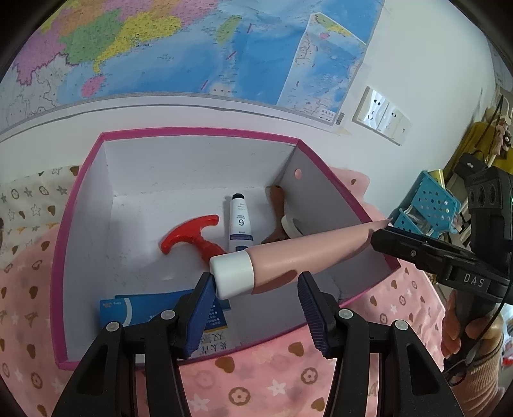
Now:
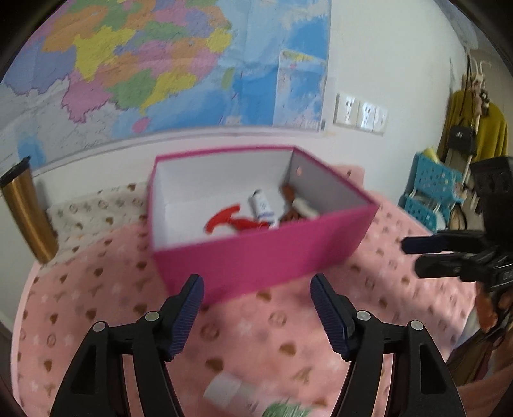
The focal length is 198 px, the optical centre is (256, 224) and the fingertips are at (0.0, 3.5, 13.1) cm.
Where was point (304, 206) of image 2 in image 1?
[295, 228]
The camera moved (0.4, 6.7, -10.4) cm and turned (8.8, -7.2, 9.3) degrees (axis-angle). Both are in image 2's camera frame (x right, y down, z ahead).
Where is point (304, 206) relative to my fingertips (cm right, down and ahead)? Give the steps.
Match in image 1: (295, 228)
Lens distortion: small
Without the rotation = (295, 228) rotated by (-8.8, 7.2, -9.3) degrees = (325, 251)
Disparity in y = 251 − 206 = 45 px
Pixels from centre = 251 − 224 = 27 px
Depth = (focal length × move down − pixels from centre × move ahead) ÷ disparity = (198 × 6.7 − 27 × (-10.4)) ÷ 45 = (1326.6 − (-280.8)) ÷ 45 = 1607.4 ÷ 45 = 35.7 cm
Right of the camera = (x − centre x) × depth ÷ focal length = (304 − 256) × 35.7 ÷ 198 = 8.7 cm
Down from the camera = (y − centre y) × depth ÷ focal length = (206 − 224) × 35.7 ÷ 198 = -3.2 cm
Offset = (right, down, depth) − fingertips = (8.7, -3.2, 35.7) − (0.0, 3.5, 13.1) = (8.7, -6.7, 22.6) cm
Would closing now pinch that exact spot? no
